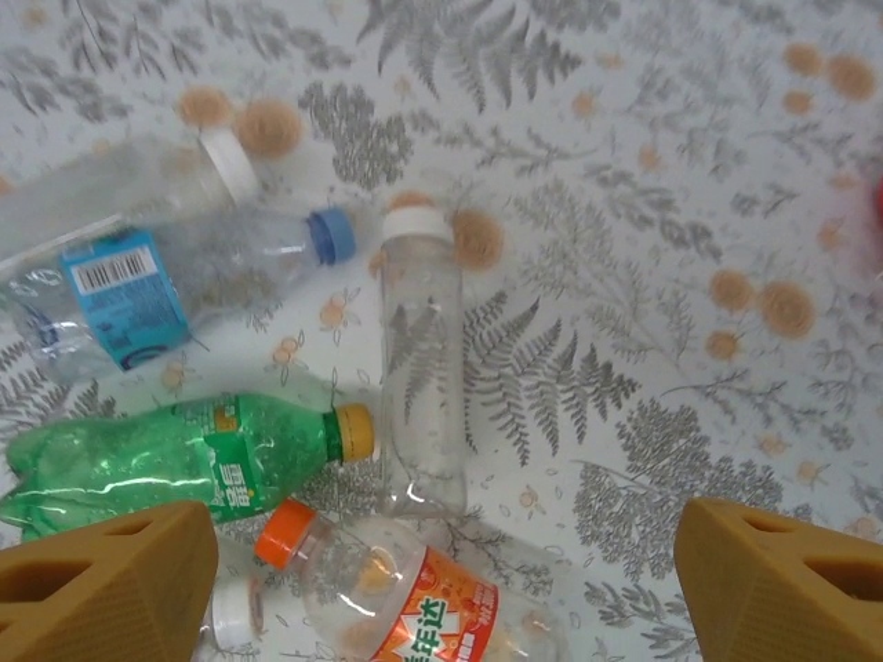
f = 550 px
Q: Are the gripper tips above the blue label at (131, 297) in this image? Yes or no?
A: No.
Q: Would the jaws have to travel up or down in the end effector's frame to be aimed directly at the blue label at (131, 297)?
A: down
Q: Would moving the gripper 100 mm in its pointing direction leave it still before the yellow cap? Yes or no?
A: Yes.
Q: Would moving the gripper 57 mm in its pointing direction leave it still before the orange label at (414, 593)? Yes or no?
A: Yes.
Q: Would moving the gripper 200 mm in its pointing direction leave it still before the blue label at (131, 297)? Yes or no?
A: No.
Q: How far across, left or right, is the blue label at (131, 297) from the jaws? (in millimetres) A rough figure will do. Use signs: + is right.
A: -139
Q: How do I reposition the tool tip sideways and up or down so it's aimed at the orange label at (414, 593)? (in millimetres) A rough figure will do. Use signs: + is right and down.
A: -13, +140
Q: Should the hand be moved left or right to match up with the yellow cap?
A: left
